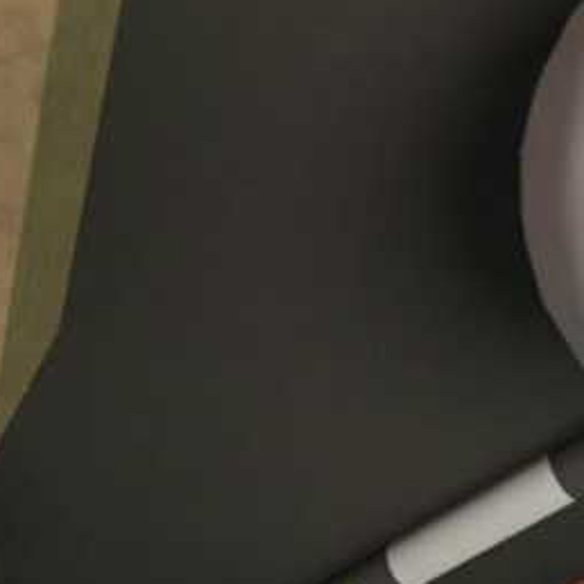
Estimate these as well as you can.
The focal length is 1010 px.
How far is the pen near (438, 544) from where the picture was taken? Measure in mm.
approximately 149 millimeters
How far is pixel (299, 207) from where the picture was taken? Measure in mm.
approximately 128 millimeters
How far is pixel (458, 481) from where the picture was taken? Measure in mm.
approximately 151 millimeters
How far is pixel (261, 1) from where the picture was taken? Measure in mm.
approximately 113 millimeters
